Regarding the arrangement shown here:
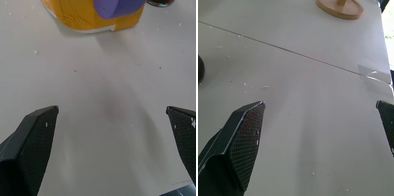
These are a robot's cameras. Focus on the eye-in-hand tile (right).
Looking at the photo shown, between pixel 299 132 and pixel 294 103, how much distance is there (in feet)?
0.149

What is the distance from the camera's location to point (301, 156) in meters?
0.192

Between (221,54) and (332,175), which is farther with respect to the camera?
(221,54)

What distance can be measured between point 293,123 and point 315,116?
35mm

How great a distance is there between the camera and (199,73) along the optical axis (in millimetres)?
212

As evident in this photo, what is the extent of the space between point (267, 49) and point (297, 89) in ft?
0.338

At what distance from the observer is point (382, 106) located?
0.311 feet

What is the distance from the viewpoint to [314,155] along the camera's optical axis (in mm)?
197

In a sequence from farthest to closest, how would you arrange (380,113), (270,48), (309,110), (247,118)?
(270,48) > (309,110) > (380,113) > (247,118)

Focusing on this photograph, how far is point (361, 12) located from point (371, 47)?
150mm

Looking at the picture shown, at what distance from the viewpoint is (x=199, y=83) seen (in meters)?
0.219

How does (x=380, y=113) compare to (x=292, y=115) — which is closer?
(x=380, y=113)

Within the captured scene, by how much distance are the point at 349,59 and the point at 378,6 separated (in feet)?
1.269

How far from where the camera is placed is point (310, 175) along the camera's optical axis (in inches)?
7.11

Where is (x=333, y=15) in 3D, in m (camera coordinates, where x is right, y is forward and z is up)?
(0.104, 0.439, 0.227)

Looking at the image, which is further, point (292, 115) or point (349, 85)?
point (349, 85)

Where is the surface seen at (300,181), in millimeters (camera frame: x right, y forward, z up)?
(5, 174, -91)

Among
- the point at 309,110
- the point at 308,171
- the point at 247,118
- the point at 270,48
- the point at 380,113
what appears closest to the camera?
the point at 247,118

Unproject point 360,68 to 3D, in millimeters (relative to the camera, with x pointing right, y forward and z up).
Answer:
(137, 338, 63)

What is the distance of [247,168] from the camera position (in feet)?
0.234

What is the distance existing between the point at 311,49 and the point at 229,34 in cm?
16.1

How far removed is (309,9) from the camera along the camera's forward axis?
440 mm

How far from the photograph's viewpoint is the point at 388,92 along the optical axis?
0.312 metres
